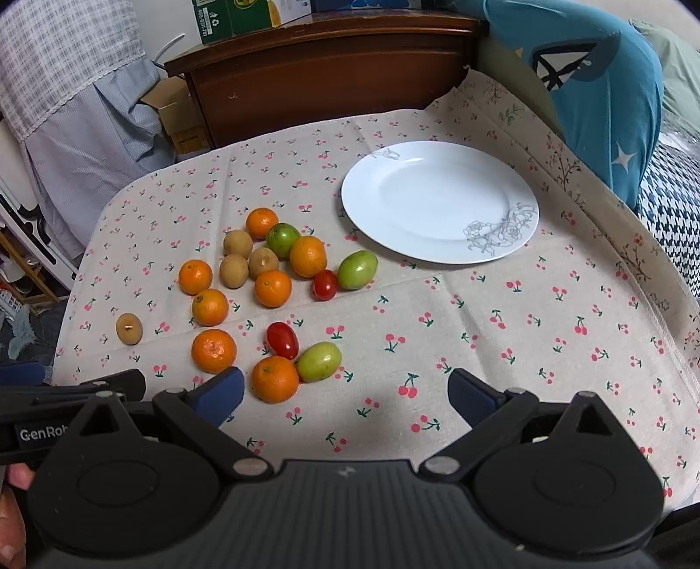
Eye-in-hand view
shallower of point (132, 394) and point (436, 30): point (132, 394)
depth diff point (127, 267) - point (602, 343): 12 cm
spatial distance point (602, 343) to point (481, 39): 46 cm
more distant: point (344, 362) or point (113, 204): point (113, 204)
depth of point (481, 39): 35 cm
point (344, 362) distance from point (436, 30): 46 cm
